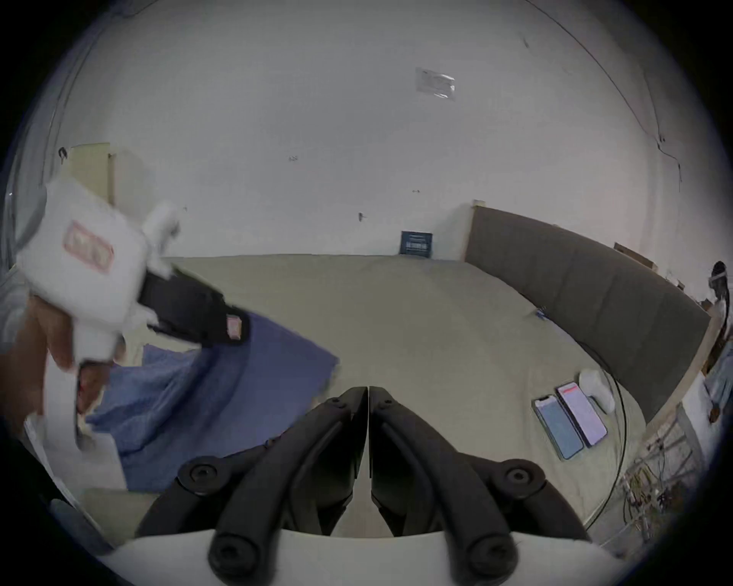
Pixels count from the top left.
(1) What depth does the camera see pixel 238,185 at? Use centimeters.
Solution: 84.5 cm
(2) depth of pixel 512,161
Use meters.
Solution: 0.940 m
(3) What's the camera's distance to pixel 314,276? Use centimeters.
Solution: 74.8 cm
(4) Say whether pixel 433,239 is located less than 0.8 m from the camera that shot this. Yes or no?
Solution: no
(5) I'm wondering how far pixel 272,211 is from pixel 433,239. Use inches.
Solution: 33.2 in
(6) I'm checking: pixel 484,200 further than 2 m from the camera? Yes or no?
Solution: no
